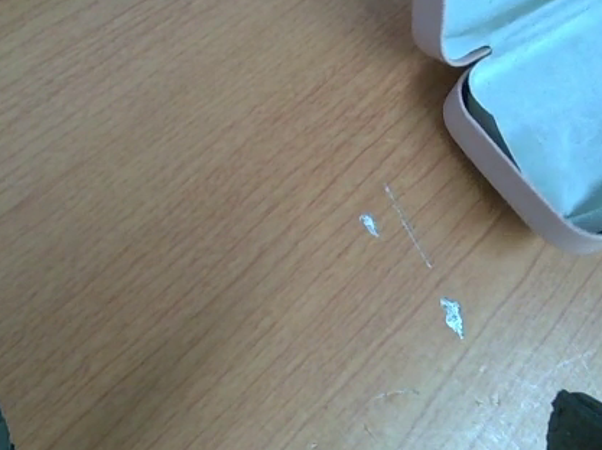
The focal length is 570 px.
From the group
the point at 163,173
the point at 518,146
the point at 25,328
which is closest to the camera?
the point at 25,328

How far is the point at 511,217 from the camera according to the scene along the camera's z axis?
0.193 metres

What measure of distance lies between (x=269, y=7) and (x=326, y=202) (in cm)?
6.7

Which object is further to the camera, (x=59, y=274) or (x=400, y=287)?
(x=400, y=287)

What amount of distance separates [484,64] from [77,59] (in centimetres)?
12.6

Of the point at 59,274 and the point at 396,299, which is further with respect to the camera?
the point at 396,299

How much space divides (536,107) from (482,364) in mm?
86

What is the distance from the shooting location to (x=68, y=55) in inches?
6.19

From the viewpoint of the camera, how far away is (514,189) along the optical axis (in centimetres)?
17.8

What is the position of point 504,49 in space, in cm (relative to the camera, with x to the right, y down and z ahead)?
(6.7, -5.8, 19.1)

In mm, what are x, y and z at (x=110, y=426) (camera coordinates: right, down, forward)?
(-48, 51, 139)

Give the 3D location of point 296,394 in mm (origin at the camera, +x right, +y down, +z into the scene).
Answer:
(-1, 47, 156)

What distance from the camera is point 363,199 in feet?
0.579

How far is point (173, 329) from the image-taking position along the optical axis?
0.149 meters

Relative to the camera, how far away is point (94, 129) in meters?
0.155

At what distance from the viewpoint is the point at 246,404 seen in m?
0.151

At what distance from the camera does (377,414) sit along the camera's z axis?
162 millimetres

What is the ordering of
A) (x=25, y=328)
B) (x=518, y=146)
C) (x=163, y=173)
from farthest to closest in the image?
(x=518, y=146), (x=163, y=173), (x=25, y=328)

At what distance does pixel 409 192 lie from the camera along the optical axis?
0.182 metres

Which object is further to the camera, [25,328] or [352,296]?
[352,296]

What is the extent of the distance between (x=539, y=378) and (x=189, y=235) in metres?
0.118

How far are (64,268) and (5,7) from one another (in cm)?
7.7

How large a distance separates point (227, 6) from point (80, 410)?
0.126 metres
